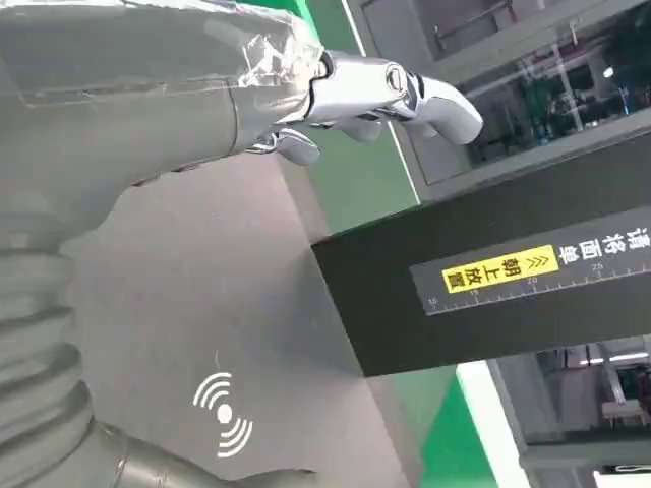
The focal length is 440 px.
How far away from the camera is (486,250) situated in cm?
34.7

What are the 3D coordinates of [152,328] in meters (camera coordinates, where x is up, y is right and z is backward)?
(-0.052, -0.105, -0.278)

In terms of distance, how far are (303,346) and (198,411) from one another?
0.409 ft

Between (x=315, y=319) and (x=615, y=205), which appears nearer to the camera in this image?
(x=615, y=205)

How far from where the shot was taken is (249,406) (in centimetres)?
32.4

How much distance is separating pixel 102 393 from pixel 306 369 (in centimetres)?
18.1

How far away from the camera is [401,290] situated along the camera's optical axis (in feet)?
1.31

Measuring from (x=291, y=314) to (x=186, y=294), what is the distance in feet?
0.36

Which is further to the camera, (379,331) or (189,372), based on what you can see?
(379,331)

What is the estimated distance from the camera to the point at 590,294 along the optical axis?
313mm

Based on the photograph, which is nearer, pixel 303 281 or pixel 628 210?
pixel 628 210

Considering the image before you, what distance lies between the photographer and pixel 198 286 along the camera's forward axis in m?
0.32

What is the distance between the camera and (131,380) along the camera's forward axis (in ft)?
0.84

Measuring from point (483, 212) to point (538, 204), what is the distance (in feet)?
0.14

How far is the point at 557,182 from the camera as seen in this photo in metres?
0.30

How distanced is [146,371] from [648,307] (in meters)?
0.34

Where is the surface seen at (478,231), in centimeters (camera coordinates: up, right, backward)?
(1.0, 12.6, -34.7)

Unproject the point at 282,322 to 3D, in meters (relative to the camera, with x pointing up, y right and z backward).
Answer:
(-0.068, -0.036, -0.381)

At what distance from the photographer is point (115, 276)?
0.27m

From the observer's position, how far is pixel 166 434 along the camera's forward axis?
0.26 m

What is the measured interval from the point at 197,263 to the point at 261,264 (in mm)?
69
